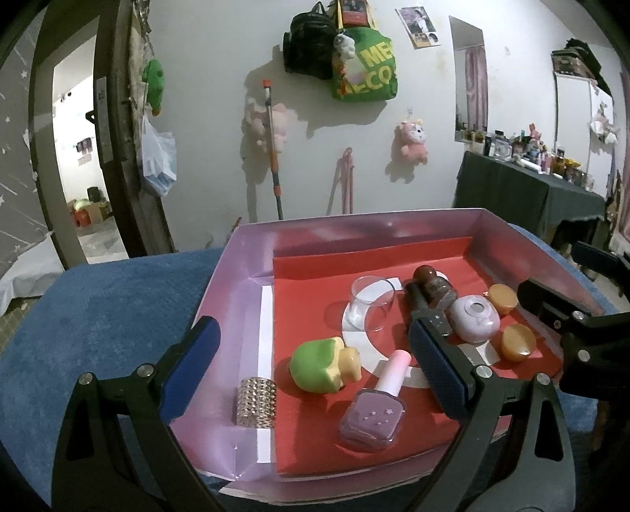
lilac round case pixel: <474, 319>
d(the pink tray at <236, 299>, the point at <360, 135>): 118 centimeters
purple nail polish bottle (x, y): <373, 410>
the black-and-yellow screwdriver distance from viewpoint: Not in this picture
